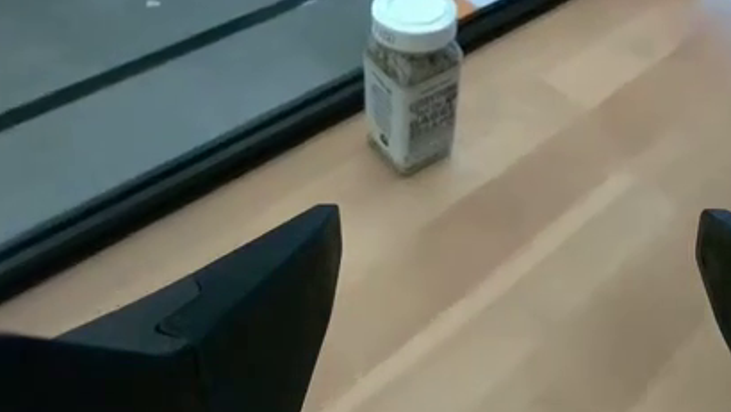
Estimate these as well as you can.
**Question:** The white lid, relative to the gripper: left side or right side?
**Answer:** Left

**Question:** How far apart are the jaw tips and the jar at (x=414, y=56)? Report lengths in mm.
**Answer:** 202mm

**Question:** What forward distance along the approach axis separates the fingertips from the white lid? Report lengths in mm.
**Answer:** 206mm

